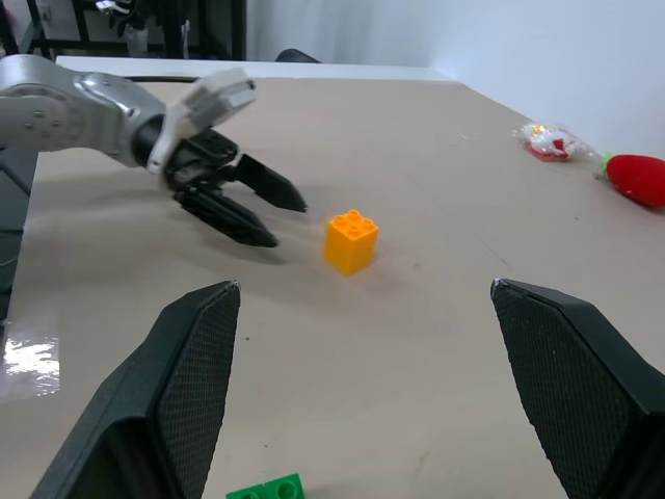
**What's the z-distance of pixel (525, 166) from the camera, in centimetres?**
Approximately 57.0 cm

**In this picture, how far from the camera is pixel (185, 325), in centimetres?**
Approximately 7.2 cm

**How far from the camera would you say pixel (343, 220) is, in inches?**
Approximately 12.4 in

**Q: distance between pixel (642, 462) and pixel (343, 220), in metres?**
Approximately 0.264 m

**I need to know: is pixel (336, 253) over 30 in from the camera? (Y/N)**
N

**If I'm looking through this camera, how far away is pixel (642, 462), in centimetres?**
Approximately 6.0 cm

